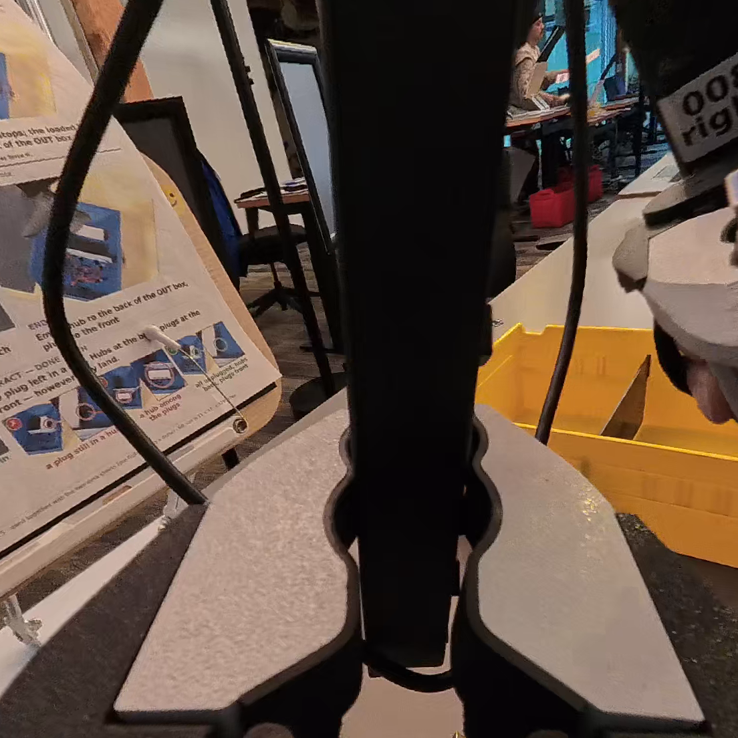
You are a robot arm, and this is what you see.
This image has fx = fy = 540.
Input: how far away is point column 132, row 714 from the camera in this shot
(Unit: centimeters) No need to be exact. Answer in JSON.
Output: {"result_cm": 6}
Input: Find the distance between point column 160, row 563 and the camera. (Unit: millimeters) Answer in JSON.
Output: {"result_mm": 81}
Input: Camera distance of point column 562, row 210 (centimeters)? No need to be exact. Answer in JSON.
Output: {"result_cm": 468}
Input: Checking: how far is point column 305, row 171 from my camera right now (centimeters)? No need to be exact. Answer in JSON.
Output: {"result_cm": 96}
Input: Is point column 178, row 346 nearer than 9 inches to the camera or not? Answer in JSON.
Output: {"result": false}
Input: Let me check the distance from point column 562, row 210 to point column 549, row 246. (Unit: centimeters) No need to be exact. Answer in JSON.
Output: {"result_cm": 61}
